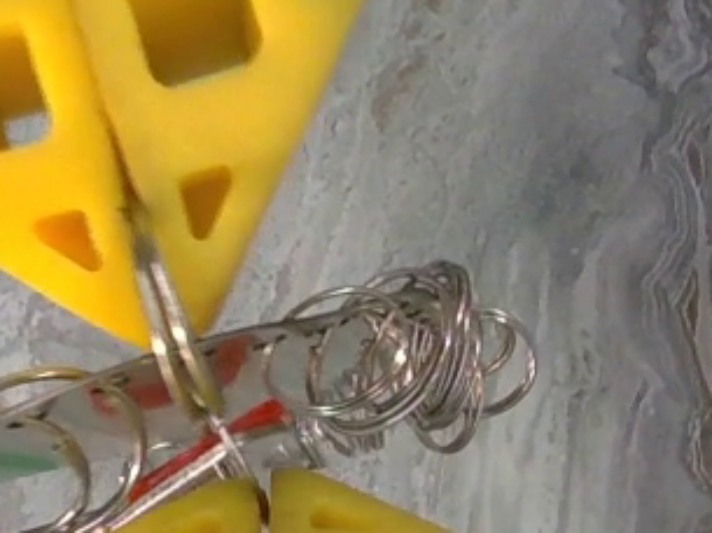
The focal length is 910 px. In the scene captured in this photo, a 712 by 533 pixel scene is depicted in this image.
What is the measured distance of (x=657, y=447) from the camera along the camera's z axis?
284 mm

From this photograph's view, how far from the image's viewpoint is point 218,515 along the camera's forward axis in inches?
3.29

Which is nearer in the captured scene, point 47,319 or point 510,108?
point 47,319

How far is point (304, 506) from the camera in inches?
3.36

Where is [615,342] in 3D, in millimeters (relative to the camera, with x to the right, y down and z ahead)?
(79, 23, 294)

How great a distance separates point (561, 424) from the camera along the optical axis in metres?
0.282

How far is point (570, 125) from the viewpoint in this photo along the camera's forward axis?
0.319m

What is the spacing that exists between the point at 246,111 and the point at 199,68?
0.013 metres

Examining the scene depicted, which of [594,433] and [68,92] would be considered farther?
[594,433]

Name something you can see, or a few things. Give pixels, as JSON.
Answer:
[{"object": "thin silvery wire keyring", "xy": [206, 400]}]

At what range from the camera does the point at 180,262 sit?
0.082 meters

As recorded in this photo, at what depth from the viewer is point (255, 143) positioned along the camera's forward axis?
0.260 feet

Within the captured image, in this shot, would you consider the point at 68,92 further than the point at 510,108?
No

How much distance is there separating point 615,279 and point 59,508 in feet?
0.599

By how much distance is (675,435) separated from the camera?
0.286 meters

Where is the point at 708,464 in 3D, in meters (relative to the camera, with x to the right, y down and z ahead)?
(0.102, 0.057, 0.285)

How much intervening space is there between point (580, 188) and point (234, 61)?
0.238m
